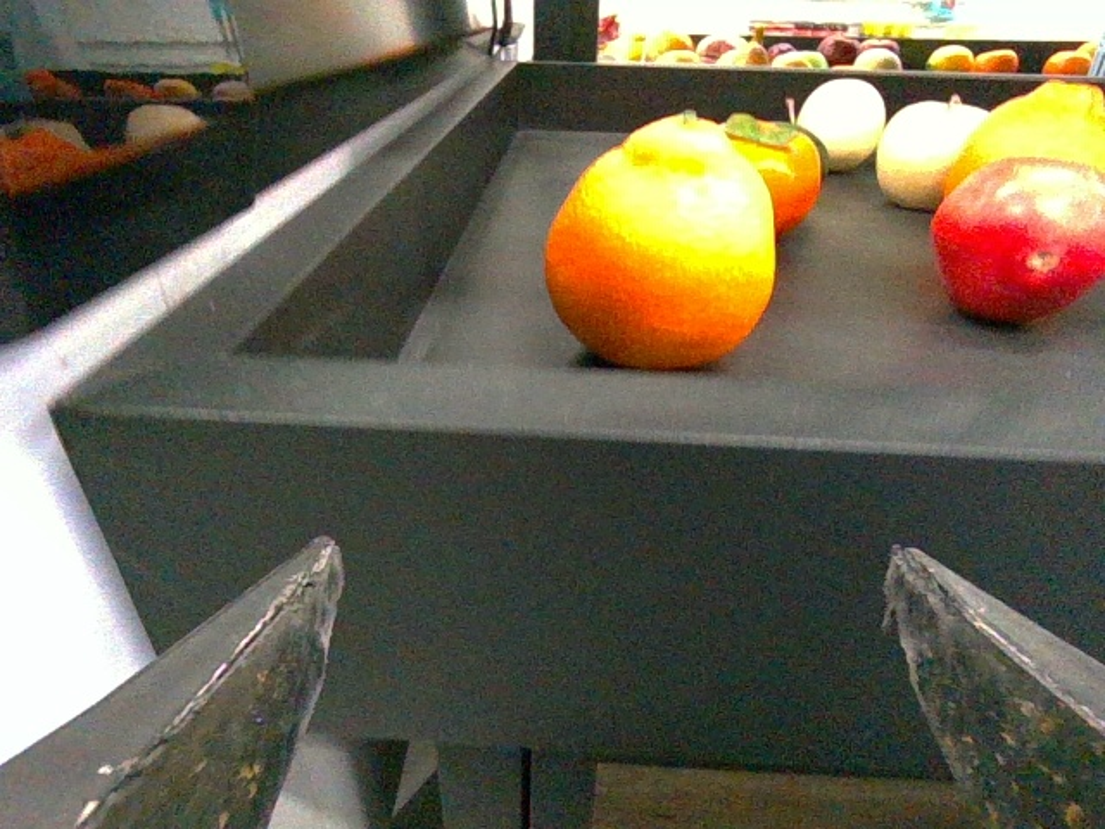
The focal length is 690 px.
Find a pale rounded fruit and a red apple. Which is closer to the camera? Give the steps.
Pale rounded fruit: at (922, 139), depth ~ 46.5 cm
Red apple: at (1019, 234), depth ~ 30.0 cm
Compare the depths: 30.0 < 46.5
Closer: red apple
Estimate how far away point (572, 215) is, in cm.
25.4
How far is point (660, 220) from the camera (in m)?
0.233
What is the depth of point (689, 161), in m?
0.236
